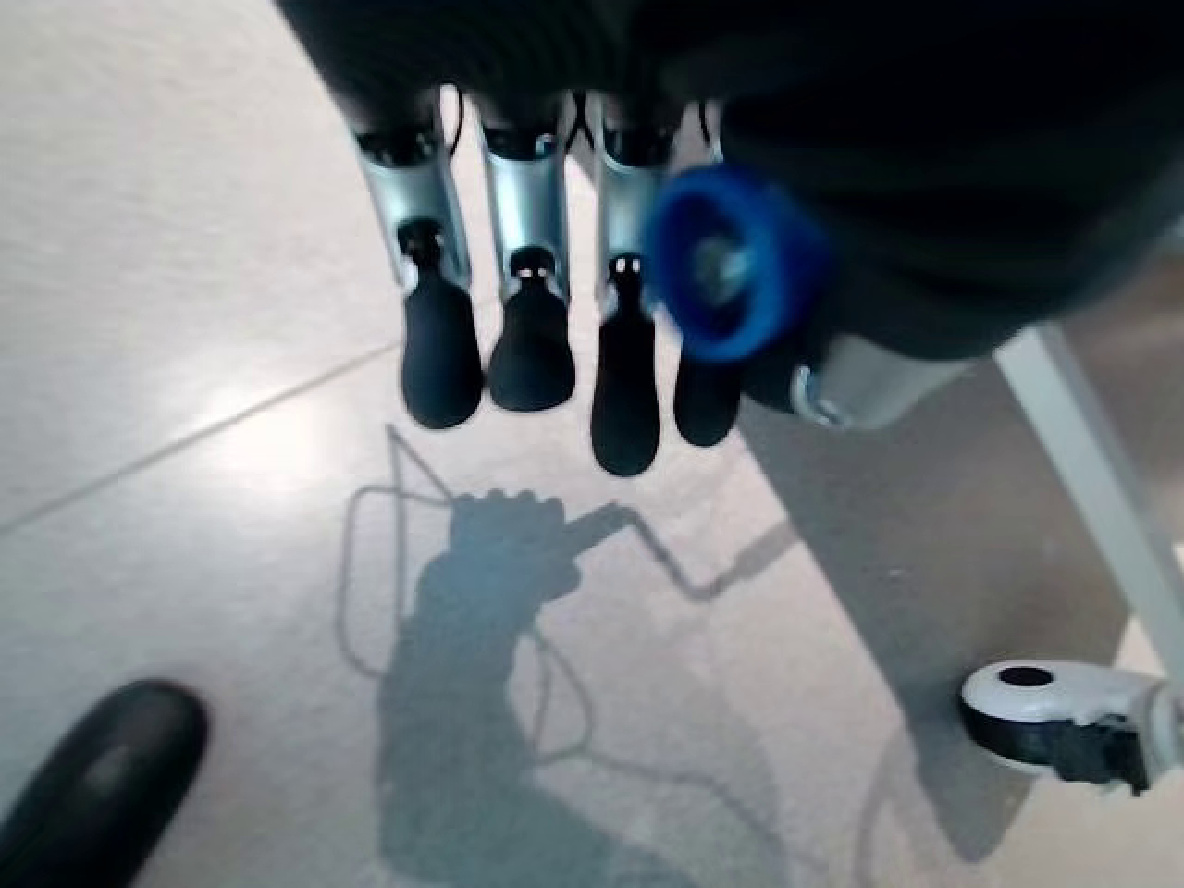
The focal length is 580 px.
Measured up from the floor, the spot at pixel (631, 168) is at 32.8 cm.
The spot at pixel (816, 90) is 37.5 cm above the floor.
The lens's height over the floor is 41.3 cm.
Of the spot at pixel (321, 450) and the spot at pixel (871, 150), the spot at pixel (321, 450) is lower.
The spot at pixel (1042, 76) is 38.9 cm above the floor.
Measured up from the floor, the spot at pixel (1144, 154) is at 39.0 cm.
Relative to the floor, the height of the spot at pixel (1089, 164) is 38.7 cm.
